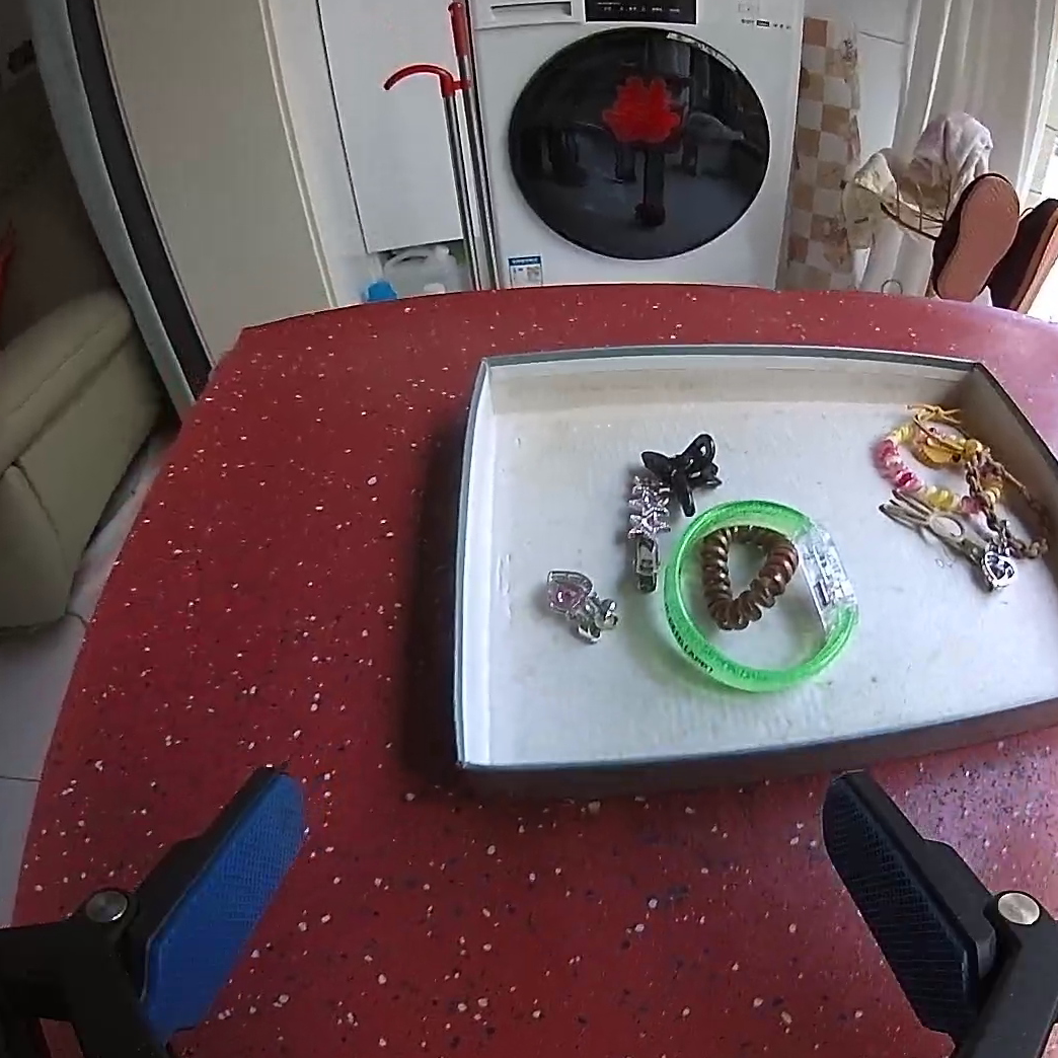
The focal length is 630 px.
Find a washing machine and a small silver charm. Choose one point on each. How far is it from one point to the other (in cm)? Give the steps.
Washing machine: at (636, 81), depth ≈ 81.6 cm
Small silver charm: at (569, 593), depth ≈ 23.7 cm
Difference across the image ≈ 90.4 cm
Depth difference = 81.6 - 23.7 = 57.9 cm
Straight-line distance = √(difference across the image² + depth difference²) = √(90.4² + 57.9²) = 107.4 cm
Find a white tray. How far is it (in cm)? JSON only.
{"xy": [947, 662], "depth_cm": 21.4}
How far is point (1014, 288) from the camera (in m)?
0.712
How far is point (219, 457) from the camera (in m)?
0.322
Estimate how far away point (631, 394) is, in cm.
30.9
